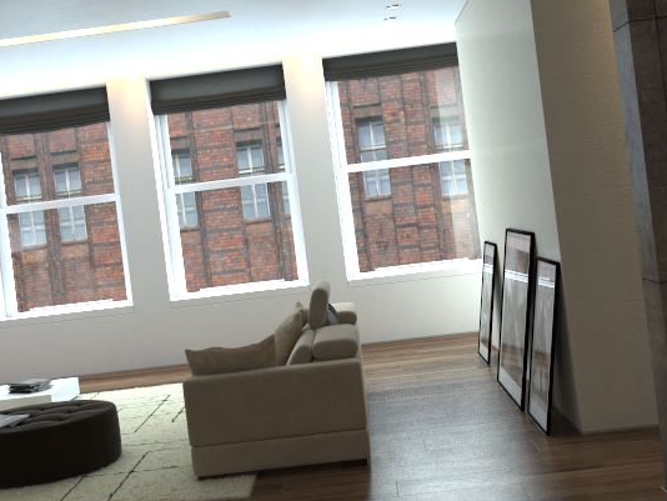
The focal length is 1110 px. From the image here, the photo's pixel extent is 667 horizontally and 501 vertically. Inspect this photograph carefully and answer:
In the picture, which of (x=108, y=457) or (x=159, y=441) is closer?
(x=108, y=457)

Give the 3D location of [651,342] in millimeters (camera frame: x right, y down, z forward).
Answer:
(1285, 372, 4549)

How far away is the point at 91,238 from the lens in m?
11.7

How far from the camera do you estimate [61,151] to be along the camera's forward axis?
11.8 m

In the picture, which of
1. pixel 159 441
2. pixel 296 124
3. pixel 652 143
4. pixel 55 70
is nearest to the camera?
pixel 652 143

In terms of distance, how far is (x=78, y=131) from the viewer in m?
11.7

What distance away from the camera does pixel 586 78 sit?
20.7 ft

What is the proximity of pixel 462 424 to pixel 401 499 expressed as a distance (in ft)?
5.39

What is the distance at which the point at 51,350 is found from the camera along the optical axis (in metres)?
11.5

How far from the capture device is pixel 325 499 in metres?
5.63

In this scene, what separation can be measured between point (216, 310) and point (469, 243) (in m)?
2.73

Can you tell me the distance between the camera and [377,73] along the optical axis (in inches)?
454

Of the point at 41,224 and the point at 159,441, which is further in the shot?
the point at 41,224

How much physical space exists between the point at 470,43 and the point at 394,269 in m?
3.16

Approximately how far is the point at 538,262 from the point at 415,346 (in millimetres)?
3948

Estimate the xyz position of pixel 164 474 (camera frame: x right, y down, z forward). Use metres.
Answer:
(-0.99, 1.31, 6.50)

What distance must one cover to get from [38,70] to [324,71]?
3037 mm

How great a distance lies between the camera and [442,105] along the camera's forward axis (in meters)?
11.7

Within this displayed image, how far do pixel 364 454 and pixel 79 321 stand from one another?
5.98m

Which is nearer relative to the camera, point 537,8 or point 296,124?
point 537,8

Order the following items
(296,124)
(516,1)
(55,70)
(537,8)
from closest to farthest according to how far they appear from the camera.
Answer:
1. (537,8)
2. (516,1)
3. (55,70)
4. (296,124)

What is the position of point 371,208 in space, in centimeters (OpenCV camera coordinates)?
(40, -45, 1169)

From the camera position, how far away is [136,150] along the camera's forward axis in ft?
37.3
